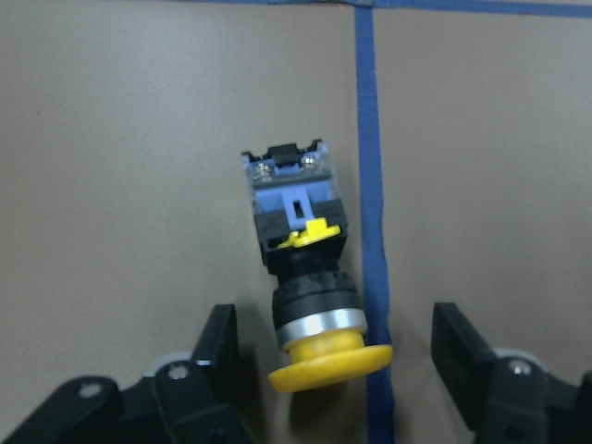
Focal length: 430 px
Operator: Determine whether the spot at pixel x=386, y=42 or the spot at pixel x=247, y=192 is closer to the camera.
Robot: The spot at pixel x=247, y=192.
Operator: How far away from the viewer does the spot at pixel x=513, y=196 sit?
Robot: 18.4 cm.
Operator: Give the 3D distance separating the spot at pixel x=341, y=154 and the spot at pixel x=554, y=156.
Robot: 9.5 cm.
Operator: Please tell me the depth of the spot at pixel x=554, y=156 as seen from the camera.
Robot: 19.3 cm.
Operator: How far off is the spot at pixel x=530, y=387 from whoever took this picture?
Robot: 9.9 cm.
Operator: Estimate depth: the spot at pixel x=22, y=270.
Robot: 16.4 cm.
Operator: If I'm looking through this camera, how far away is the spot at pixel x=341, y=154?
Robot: 19.1 cm.
